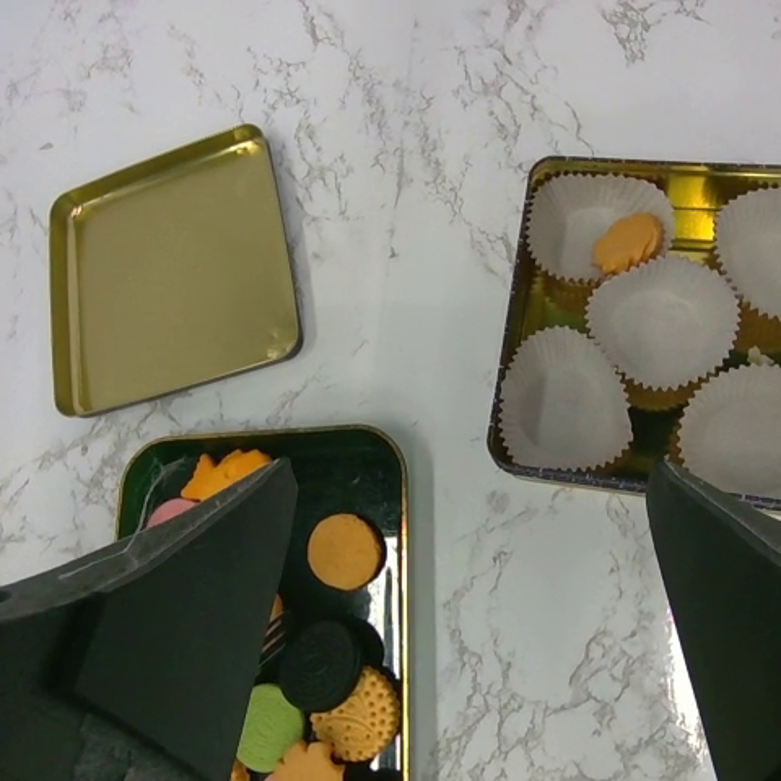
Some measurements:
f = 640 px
fingertips to the paper cup @ (563, 399) under 40 centimeters? True or false?
=> True
fingertips to the orange cookie @ (360, 728) under 15 centimeters? True or false?
=> False
fingertips to the gold tin @ (173, 283) under 66 centimeters? True or false?
=> True
